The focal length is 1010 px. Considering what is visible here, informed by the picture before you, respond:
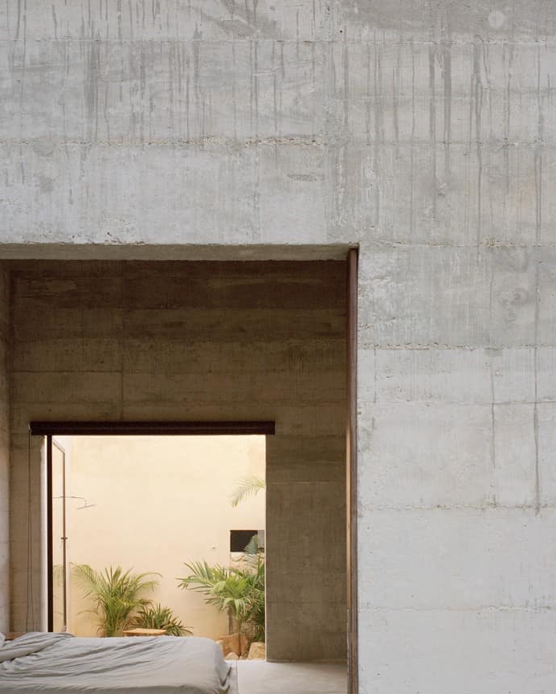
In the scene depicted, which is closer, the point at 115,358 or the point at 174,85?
the point at 174,85

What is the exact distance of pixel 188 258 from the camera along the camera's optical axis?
9.43ft

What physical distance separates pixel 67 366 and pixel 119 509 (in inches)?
180

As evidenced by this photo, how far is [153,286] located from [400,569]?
6.32 meters

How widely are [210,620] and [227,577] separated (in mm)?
806

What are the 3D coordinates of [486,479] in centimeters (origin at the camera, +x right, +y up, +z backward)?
(55, -35, -268)

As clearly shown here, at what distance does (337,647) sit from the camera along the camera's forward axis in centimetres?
831

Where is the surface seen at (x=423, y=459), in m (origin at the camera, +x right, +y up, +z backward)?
(0.39, -0.30, -2.68)

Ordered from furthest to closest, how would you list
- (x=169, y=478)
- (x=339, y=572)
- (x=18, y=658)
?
(x=169, y=478) > (x=339, y=572) > (x=18, y=658)

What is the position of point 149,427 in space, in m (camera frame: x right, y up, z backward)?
(-1.10, -0.69, -8.57)

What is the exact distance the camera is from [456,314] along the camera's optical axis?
107 inches

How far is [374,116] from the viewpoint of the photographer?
275 cm

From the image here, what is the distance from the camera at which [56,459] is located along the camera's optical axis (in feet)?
41.2

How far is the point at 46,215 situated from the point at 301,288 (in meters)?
6.19

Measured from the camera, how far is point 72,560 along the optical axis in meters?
12.5

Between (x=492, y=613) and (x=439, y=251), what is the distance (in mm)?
968

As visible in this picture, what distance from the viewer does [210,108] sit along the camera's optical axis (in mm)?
2728

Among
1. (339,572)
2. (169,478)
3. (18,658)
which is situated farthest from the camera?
(169,478)

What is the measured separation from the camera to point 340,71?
108 inches

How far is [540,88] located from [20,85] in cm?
140

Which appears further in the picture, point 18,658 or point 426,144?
point 18,658

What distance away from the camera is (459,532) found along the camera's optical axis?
8.74 feet

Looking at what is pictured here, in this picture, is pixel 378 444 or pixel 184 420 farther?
pixel 184 420
